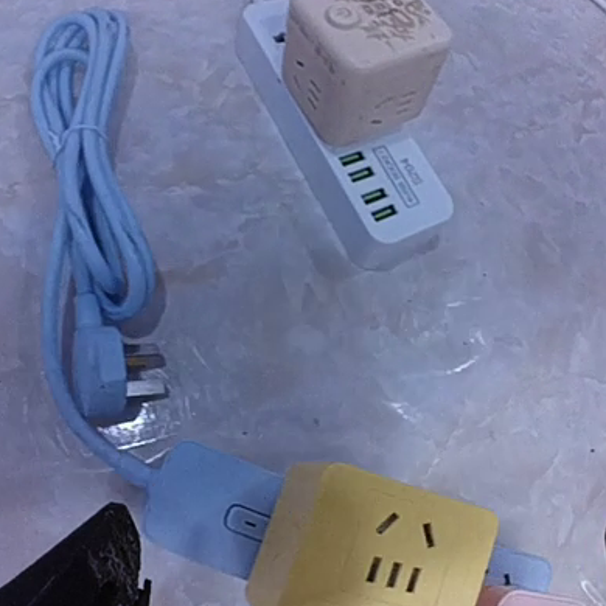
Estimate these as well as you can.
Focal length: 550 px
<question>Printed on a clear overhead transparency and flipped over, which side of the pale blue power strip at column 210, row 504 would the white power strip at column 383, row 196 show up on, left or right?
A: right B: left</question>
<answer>B</answer>
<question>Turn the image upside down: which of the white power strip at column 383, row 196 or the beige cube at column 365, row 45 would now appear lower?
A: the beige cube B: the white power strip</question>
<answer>A</answer>
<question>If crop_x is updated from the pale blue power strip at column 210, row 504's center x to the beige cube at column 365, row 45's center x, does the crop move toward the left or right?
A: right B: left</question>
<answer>A</answer>
